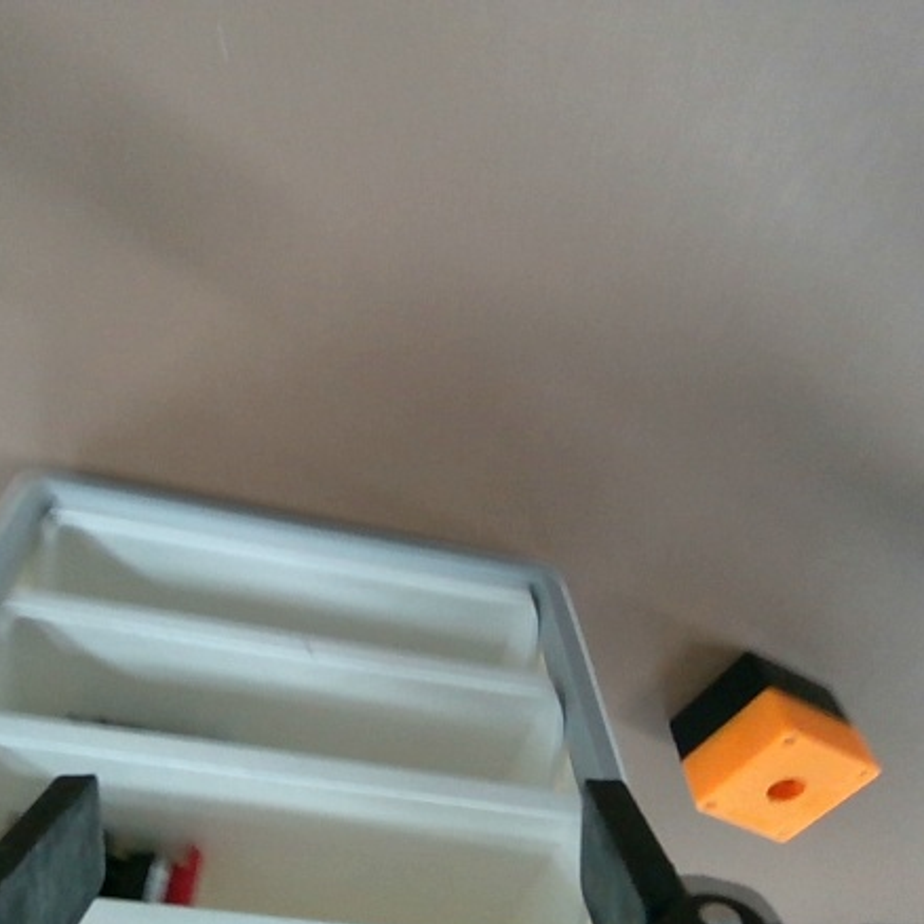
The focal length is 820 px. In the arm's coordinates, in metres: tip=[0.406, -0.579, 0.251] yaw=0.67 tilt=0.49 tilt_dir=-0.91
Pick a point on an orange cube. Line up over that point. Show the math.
Orange cube: pixel (768, 743)
Where the gripper would land: (366, 345)
Offset right in the image ≈ 0.215 m
Offset up in the image ≈ -0.214 m
Image right, in the arm's axes = (cos(yaw), sin(yaw)) = (cos(0.67), sin(0.67)) = (0.784, 0.621)
Image up, in the arm's axes = (-sin(yaw), cos(yaw)) = (-0.621, 0.784)
Move = offset right × image right + offset up × image up = 0.215 × (0.784, 0.621) + (-0.214) × (-0.621, 0.784) = (0.301, -0.034) m
Goal = tip + move = (0.406, -0.579) + (0.301, -0.034) = (0.707, -0.613) m
Length of the move = √(0.301² + (-0.034)²) = 0.303 m
Lined up to begin with (within 0.02 m)? 0.303 ≥ 0.02, so no
